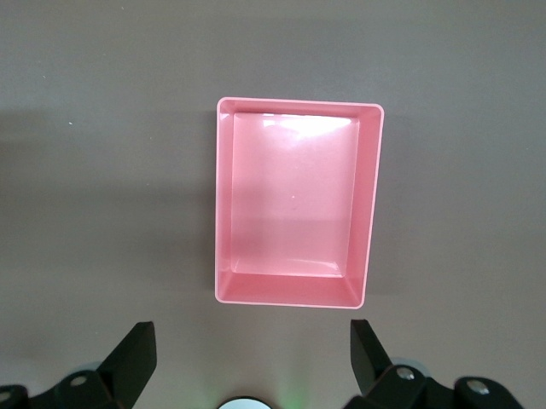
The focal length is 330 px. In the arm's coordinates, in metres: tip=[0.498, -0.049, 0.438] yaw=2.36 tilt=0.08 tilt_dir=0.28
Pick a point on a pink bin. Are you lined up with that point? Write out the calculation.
Pink bin: pixel (299, 161)
Spot straight below the gripper: (275, 193)
Gap right in the image ≈ 0.042 m
Gap up in the image ≈ 0.057 m
Image right, in the arm's axes = (cos(yaw), sin(yaw)) = (cos(2.36), sin(2.36)) = (-0.710, 0.704)
Image up, in the arm's axes = (-sin(yaw), cos(yaw)) = (-0.704, -0.710)
Move = gap right × image right + gap up × image up = 0.042 × (-0.710, 0.704) + 0.057 × (-0.704, -0.710) = (-0.070, -0.011) m
Goal = tip + move = (0.498, -0.049) + (-0.070, -0.011) = (0.428, -0.060) m
Distance to move = √((-0.070)² + (-0.011)²) = 0.071 m
Lined up (within 0.02 m)? 0.071 ≥ 0.02, so no
